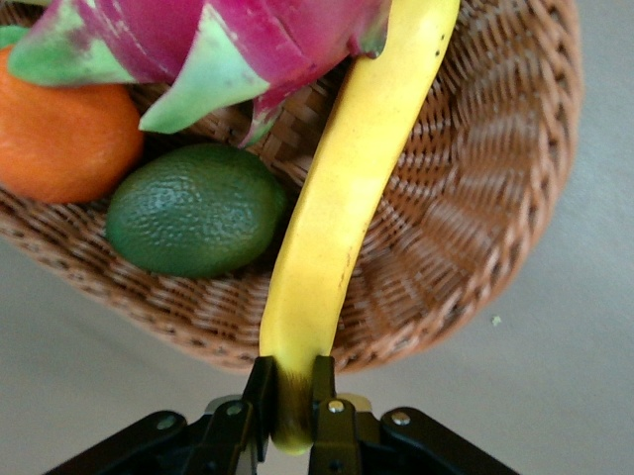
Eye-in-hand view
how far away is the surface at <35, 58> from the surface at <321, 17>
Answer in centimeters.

9.9

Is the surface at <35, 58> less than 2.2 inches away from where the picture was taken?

no

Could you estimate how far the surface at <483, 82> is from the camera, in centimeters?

17.4

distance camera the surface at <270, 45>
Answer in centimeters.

11.3

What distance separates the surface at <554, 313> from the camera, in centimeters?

24.0

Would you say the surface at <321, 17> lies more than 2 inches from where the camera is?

yes

